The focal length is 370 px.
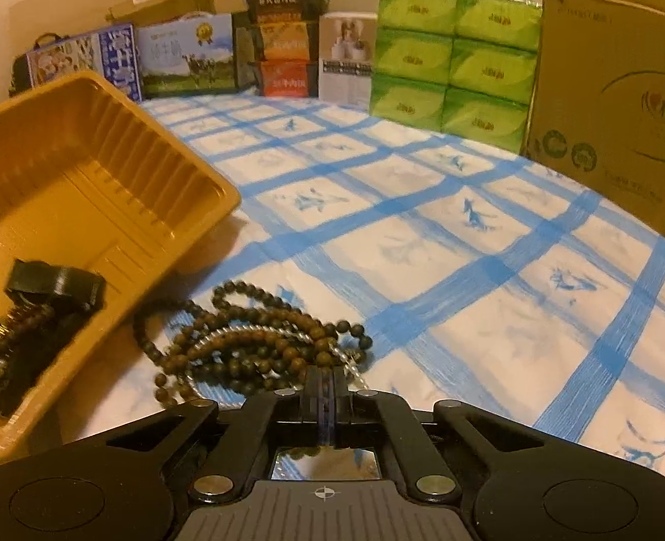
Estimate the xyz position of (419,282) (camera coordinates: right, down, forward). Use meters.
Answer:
(0.064, 0.008, 0.271)

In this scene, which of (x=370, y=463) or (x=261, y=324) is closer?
(x=370, y=463)

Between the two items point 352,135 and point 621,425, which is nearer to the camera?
point 621,425

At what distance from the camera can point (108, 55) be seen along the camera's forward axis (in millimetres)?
687

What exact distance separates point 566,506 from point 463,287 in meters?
0.233

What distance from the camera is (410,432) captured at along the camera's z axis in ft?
0.242

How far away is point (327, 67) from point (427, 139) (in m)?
0.273

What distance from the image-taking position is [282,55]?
0.712 m

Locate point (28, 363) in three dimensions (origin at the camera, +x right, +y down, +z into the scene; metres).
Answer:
(-0.178, 0.052, 0.163)

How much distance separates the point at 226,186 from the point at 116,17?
139.1cm

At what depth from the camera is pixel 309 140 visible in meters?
0.512

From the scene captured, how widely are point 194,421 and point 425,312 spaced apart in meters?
0.195

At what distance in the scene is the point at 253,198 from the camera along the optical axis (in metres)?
0.373

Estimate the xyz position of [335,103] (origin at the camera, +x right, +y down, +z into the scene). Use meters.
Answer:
(0.006, -0.320, 0.678)

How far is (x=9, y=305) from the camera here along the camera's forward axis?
0.635ft

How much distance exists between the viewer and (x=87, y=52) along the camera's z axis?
645mm

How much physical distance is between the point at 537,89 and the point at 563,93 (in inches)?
1.70

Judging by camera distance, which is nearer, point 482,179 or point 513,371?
point 513,371

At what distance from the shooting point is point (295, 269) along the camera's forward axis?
0.280 meters

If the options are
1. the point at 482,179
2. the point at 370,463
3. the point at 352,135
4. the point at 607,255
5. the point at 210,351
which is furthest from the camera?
the point at 352,135

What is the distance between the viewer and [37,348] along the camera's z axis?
173mm

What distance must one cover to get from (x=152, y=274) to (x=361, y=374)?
0.472 ft

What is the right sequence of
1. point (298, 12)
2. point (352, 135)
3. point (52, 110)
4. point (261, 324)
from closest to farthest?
point (261, 324) < point (52, 110) < point (352, 135) < point (298, 12)
